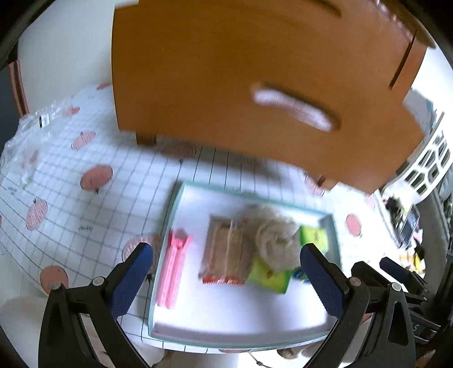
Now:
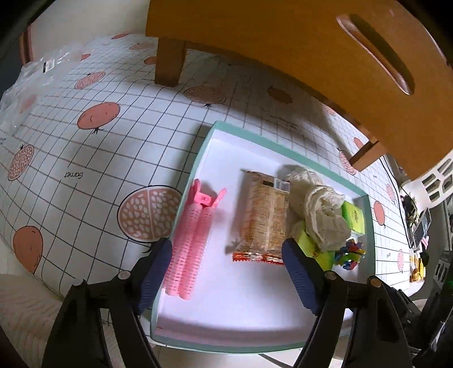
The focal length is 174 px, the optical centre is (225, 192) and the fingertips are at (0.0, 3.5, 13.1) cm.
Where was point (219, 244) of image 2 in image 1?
[193, 272]
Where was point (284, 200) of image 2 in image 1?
[238, 237]
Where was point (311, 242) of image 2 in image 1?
[263, 266]
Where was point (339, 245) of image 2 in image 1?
[291, 266]
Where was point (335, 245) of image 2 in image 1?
[285, 266]
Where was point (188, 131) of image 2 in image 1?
[166, 188]
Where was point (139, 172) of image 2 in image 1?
[134, 224]
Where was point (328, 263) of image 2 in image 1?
[283, 282]
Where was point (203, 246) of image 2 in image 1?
[180, 276]
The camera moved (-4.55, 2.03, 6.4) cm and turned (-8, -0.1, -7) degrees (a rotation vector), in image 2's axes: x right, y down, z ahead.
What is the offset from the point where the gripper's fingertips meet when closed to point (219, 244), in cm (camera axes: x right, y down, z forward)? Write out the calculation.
Same point in image 1: (193, 272)
Lens distortion: too large to triangulate
Estimated depth ~ 15.8 cm
Right of the camera = (x - centre x) * depth / focal length = (219 - 225) * 15.8 / 174 = -0.5 cm
Down from the camera = (y - centre y) * depth / focal length = (244 - 192) * 15.8 / 174 = 4.7 cm
Offset = (right, down, depth) - fingertips = (-0.5, 4.7, 15.8) - (0.0, 3.5, 13.1) = (-0.5, 1.2, 2.7) cm
Would the fingertips close on that exact spot? no
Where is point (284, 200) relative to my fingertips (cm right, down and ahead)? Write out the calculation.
Same point in image 1: (238, 237)
Lens distortion: small
With the camera's turn undone = (238, 237) rotated by (8, 0.1, 7) degrees = (234, 213)
Disparity in x = 234 - 284 = -50 px
Pixels from centre = 234 - 225 = 9 px
Depth = (focal length * move right - pixels from centre * move ahead) / disparity = (174 * (-4.55) - 9 * 6.4) / (-50) = (-791.7 - 57.6) / (-50) = -849.3 / (-50) = 17.0 cm
Right of the camera ~ 6.0 cm
Down from the camera ~ 0.8 cm
Offset = (right, down, depth) - fingertips = (6.0, 0.8, 17.0) - (0.0, 3.5, 13.1) = (6.0, -2.7, 3.9) cm
Would the fingertips close on that exact spot? no
